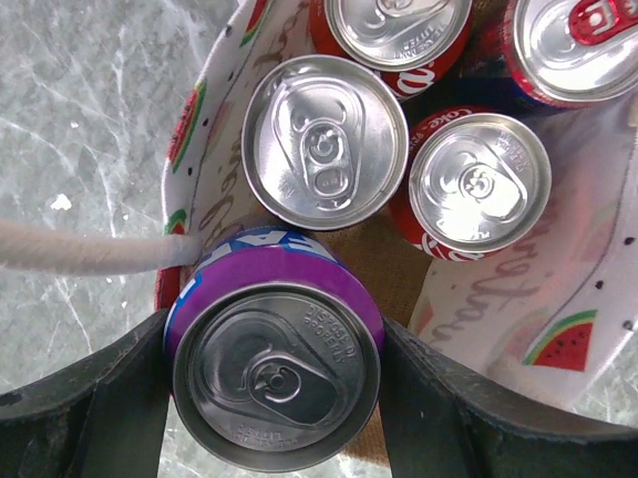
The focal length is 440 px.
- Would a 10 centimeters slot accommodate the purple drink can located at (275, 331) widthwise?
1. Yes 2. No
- 1
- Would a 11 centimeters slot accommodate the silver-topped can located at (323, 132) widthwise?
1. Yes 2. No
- 1
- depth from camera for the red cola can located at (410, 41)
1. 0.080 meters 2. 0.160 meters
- 2
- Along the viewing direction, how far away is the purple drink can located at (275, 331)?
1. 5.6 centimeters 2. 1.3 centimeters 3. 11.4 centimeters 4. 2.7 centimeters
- 3
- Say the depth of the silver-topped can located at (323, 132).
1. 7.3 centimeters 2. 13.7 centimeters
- 2
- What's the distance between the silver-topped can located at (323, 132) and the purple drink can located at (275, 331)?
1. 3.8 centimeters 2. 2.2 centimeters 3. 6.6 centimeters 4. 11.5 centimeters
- 3
